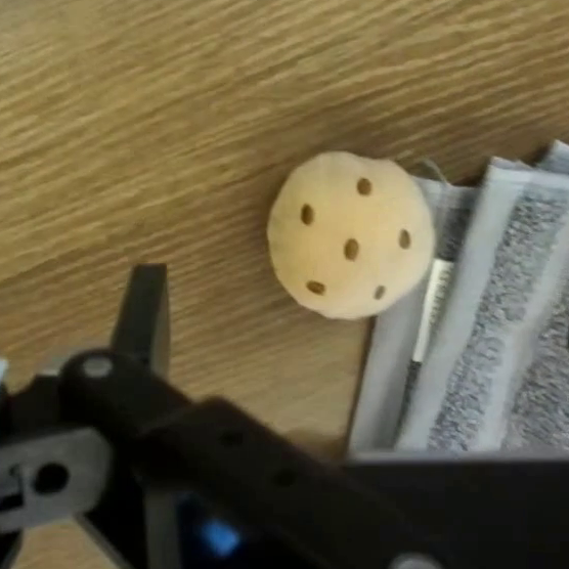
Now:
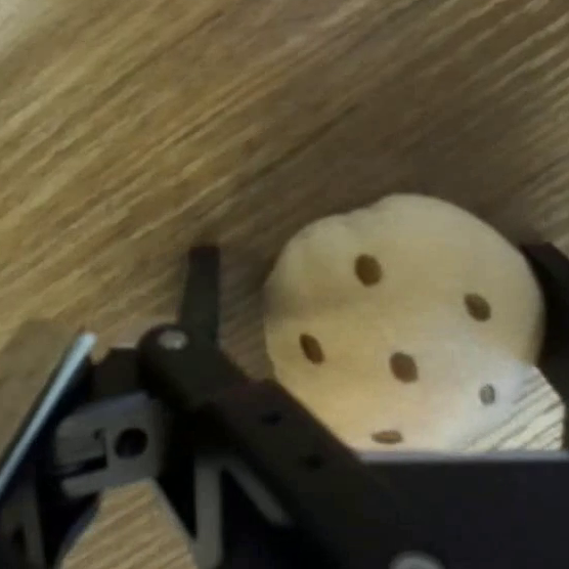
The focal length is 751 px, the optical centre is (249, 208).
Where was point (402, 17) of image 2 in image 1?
[295, 110]
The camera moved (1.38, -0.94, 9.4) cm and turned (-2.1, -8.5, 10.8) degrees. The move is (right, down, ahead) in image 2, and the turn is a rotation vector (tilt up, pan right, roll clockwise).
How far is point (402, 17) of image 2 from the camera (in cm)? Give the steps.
In image 1: (295, 110)
Lens distortion: small
Corrected for the turn = (295, 110) rotated by (2.1, 8.5, -10.8) degrees = (386, 62)
Parallax in y = 62 − 17 = 45 px
Pixels from centre = 62 − 208 = -146 px
Depth = (focal length × move down − pixels from centre × move ahead) ÷ parallax = (751 × (-0.94) − (-146) × 9.4) ÷ 45 = (-705.94 − (-1372.4)) ÷ 45 = 666.46 ÷ 45 = 14.8 cm
